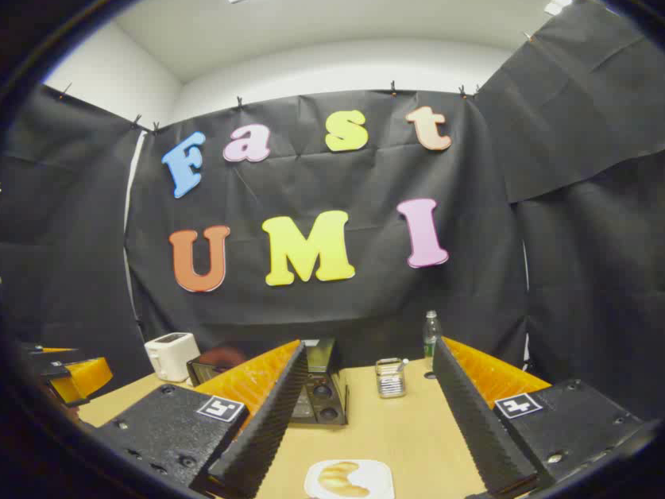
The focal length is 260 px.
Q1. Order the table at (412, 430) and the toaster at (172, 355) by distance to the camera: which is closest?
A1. table

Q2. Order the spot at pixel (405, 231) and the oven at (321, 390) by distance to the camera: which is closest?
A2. oven at (321, 390)

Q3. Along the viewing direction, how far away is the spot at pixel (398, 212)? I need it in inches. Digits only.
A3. 39.5

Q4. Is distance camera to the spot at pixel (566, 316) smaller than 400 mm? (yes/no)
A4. no

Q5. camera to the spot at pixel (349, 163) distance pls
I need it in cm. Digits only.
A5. 105.5

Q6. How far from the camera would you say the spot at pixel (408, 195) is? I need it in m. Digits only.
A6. 1.017

